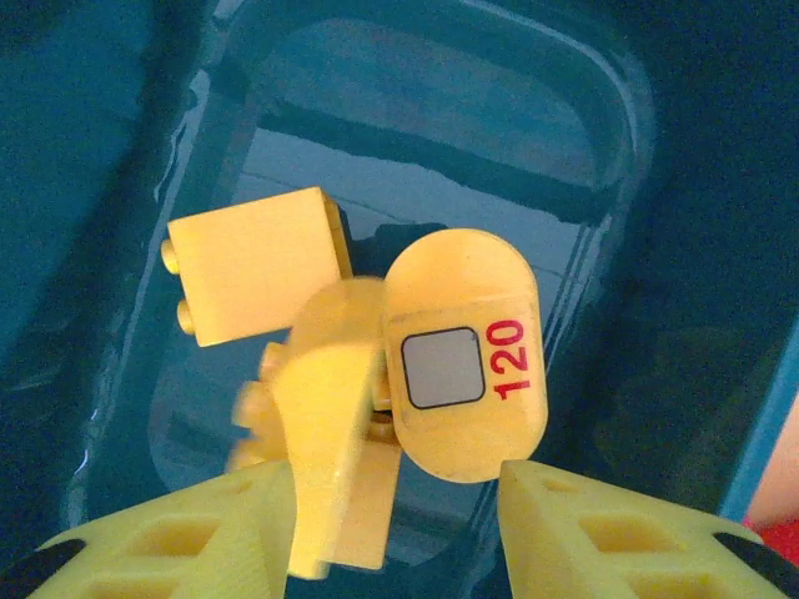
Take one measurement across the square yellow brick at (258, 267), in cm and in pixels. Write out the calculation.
Real size ≈ 3.1 cm
Edges: (243, 204), (273, 330)
Size in the image = √((273 - 243)² + (330 - 204)²) = 130 px
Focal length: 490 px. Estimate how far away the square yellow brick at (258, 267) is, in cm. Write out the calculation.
Depth = focal length × real size / size in the image = 490 × 3.1 / 130 = 11.7 cm
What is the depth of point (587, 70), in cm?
14.0
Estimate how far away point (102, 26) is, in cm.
10.7
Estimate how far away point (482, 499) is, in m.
0.156
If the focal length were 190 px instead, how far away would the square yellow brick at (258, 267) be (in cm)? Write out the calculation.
Depth = focal length × real size / size in the image = 190 × 3.1 / 130 = 4.5 cm
